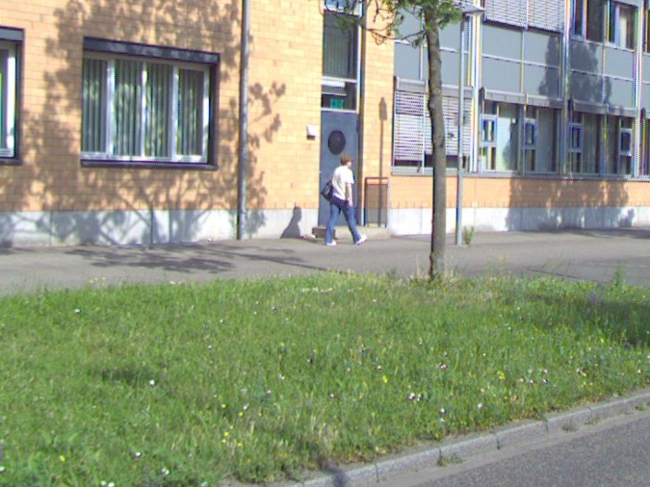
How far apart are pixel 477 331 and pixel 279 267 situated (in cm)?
538

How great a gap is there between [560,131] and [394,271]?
13297 mm

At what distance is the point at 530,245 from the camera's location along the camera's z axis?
18209 millimetres

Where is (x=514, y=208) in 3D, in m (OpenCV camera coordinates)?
(4.71, -0.85, 23.59)

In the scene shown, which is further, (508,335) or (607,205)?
(607,205)

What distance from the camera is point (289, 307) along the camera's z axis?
992cm

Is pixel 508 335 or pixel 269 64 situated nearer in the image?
pixel 508 335

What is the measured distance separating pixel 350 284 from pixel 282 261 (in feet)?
10.1

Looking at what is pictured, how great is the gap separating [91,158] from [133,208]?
1068 millimetres

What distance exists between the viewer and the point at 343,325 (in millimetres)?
8951

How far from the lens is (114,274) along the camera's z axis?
477 inches

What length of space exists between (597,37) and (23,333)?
21.3 meters

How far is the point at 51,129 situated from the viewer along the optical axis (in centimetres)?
1534

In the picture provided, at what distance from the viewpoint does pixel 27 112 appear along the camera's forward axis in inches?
593

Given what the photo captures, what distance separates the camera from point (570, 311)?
9884mm

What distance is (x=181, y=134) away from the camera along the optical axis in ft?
59.1

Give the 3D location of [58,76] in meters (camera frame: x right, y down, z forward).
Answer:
(-4.30, -2.60, 15.36)

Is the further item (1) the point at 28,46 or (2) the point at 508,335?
(1) the point at 28,46

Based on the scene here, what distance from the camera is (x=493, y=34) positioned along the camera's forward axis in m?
22.9

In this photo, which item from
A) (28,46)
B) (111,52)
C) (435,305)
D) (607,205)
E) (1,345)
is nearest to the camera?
(1,345)

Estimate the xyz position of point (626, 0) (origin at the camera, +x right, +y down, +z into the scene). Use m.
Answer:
(8.74, -6.78, 27.17)

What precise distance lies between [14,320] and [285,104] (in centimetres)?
1077

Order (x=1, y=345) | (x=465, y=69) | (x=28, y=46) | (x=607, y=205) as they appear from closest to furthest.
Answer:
(x=1, y=345) → (x=28, y=46) → (x=465, y=69) → (x=607, y=205)
